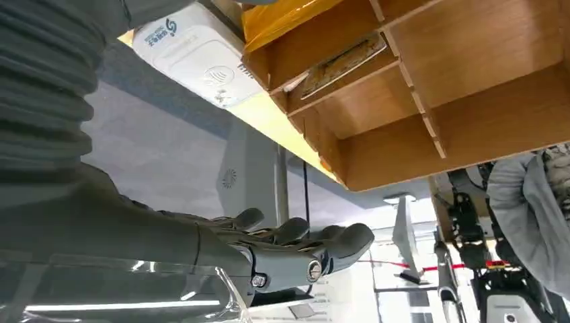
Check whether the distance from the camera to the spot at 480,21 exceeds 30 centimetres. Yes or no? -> No.
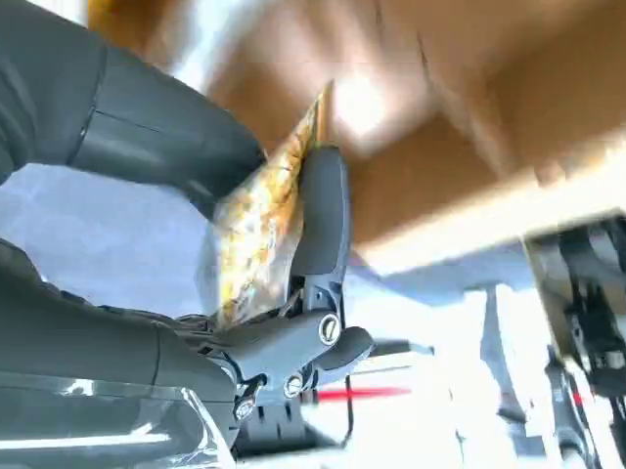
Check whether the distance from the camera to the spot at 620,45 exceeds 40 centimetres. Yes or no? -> No.
